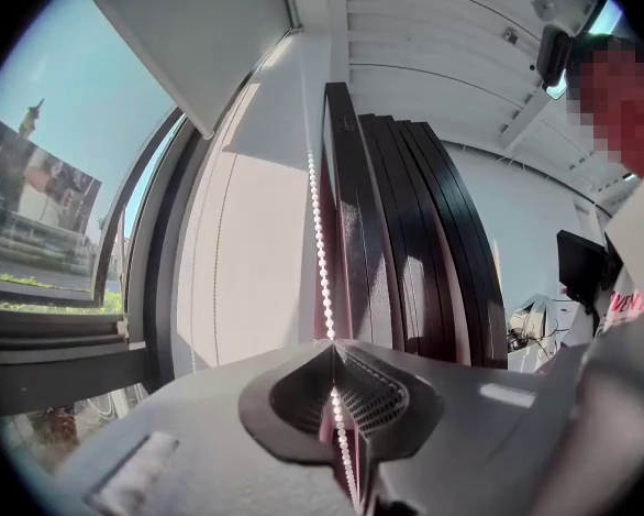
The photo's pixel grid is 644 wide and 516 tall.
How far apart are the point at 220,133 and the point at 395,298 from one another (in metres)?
0.534

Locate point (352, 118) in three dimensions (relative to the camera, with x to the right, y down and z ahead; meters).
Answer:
(0.066, -0.321, 0.313)

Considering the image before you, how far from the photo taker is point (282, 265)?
220 millimetres

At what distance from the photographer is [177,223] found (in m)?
0.249

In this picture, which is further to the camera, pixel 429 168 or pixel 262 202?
pixel 429 168

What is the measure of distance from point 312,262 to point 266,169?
18.1 centimetres

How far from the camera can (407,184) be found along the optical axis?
374 millimetres

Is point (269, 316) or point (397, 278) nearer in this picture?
point (269, 316)

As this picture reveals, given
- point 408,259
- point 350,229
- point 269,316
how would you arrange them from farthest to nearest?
point 408,259 → point 350,229 → point 269,316

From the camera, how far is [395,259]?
1.101 ft

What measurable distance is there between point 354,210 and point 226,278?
0.228 metres

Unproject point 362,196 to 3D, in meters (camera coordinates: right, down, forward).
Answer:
(0.068, -0.107, 0.272)

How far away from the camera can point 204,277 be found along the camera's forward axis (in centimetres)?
23.6

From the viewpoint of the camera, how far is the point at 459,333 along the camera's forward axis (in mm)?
279

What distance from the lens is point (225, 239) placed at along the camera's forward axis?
24.4cm

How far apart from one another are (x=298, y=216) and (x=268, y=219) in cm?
4.6

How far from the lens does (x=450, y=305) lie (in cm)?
29.8
